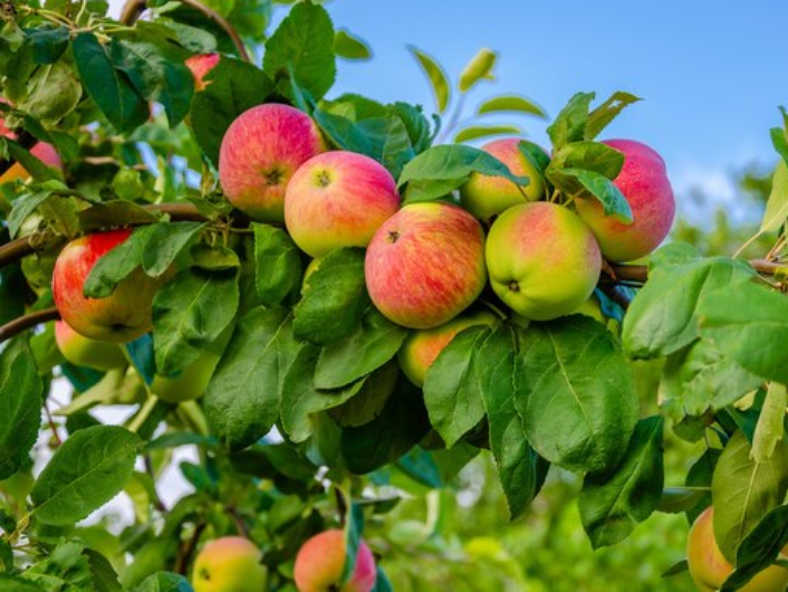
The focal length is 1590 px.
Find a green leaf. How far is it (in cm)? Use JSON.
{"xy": [508, 423], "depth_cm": 83.8}
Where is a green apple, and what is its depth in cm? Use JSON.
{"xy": [542, 261], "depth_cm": 82.6}
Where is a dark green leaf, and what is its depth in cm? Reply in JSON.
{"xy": [575, 394], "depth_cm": 83.1}
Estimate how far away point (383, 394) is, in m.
0.924
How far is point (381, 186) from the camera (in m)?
0.911
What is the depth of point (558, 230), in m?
0.845
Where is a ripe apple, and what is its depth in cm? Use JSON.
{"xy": [426, 264], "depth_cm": 85.0}
